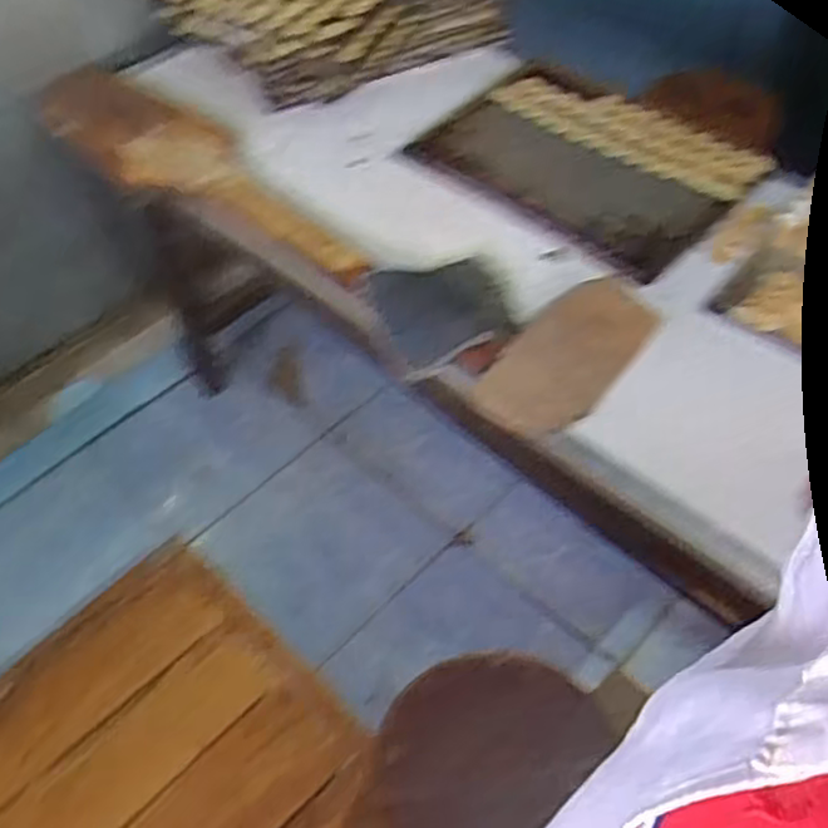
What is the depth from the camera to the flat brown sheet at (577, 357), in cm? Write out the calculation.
Opposite edges: (627, 287), (502, 426)
Physical span across the view ≈ 22.5 cm
Span in the image = √((627 - 502)² + (426 - 287)²) = 187 px
Focal length ≈ 850 px
Distance from the camera = focal length · physical span / span in the image = 850 · 22.5 / 187 = 102.3 cm
